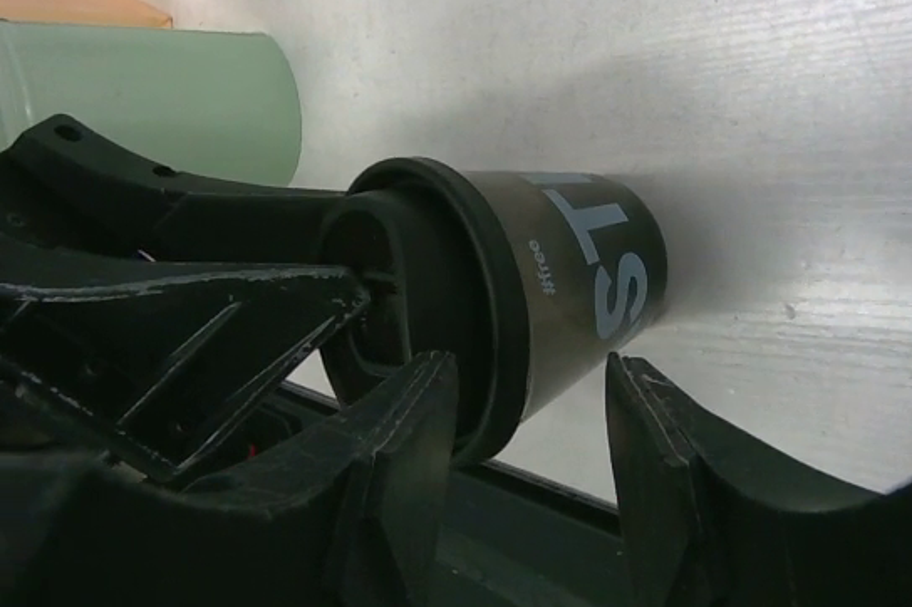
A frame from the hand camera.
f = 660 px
[request] Which is horizontally closer to the image's left edge, the takeout coffee at pixel column 570, row 279 or the green cup at pixel column 151, row 99?
[reply] the green cup
[request] A time-of-flight sensor at the camera times light round trips. Which gives the longer round trip: the green cup at pixel column 151, row 99 or the takeout coffee at pixel column 570, row 279?
[reply] the green cup
[request] If a pointer landed on the takeout coffee at pixel column 570, row 279 when it was meant for the green cup at pixel column 151, row 99, which direction would correct it, left or right?
[reply] left
